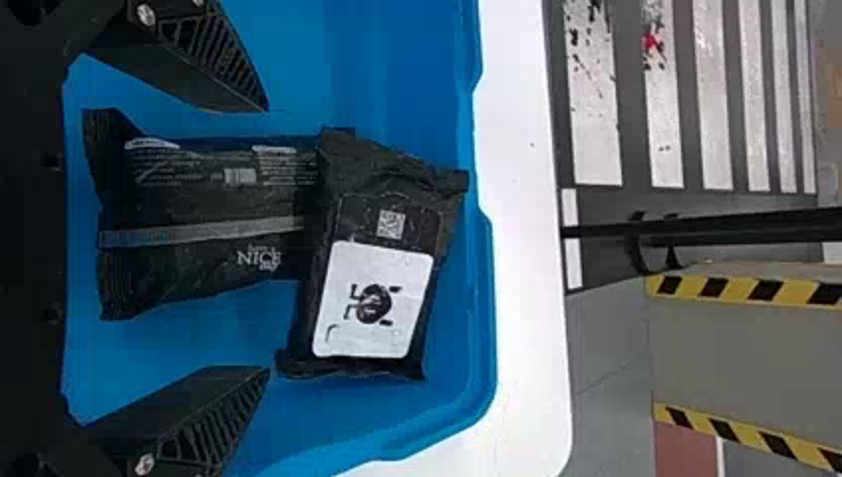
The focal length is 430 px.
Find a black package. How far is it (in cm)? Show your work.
Location: (390, 197)
Edge pixels: (344, 372), (397, 151)
Size in the image = sqrt((397 - 344)^2 + (372 - 151)^2) = 227 px
Actual size: about 12.6 cm
Distance = focal length * actual size / size in the image = 430 * 12.6 / 227 = 23.9 cm
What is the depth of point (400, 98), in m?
0.284
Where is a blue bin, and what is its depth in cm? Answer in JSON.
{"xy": [366, 64], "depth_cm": 28.6}
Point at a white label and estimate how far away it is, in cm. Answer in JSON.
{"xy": [378, 277], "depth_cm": 23.0}
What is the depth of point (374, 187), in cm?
22.1
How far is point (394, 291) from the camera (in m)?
0.239
